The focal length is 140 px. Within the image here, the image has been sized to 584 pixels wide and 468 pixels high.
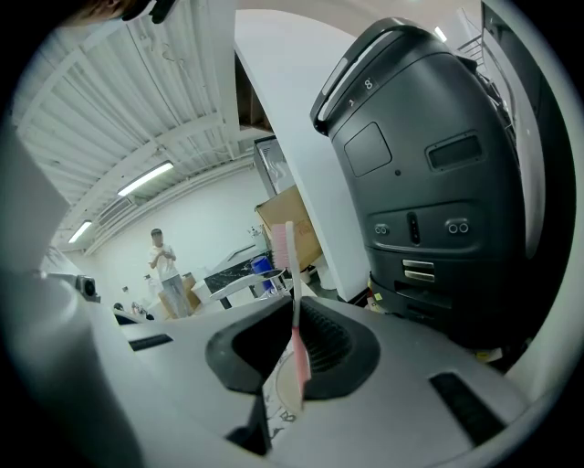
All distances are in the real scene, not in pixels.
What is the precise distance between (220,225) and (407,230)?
338.1 cm

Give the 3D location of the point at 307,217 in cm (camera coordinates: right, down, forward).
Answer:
(6.6, -7.2, 80.1)

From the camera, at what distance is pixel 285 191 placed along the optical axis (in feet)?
2.57

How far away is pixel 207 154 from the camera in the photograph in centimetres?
241.8

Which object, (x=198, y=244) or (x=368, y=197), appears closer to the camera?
(x=368, y=197)

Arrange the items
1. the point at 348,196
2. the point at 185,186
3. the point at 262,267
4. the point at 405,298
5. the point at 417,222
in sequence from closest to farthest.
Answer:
the point at 262,267
the point at 417,222
the point at 405,298
the point at 348,196
the point at 185,186

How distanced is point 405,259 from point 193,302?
3.48 m

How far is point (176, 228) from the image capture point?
8.796ft

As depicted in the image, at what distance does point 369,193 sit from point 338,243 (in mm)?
342

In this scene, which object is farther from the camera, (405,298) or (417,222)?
(405,298)

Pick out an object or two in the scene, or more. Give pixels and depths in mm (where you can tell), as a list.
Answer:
- person [167, 270]
- pink toothbrush [294, 314]: 98 mm

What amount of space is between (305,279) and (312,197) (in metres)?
0.94

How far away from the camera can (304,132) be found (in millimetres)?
646

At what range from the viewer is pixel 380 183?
0.36 meters

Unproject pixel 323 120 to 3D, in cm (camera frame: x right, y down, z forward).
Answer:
(10.3, -40.5, 42.9)

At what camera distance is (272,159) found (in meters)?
1.49

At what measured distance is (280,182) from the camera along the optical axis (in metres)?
1.50

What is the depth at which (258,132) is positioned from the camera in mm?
2152
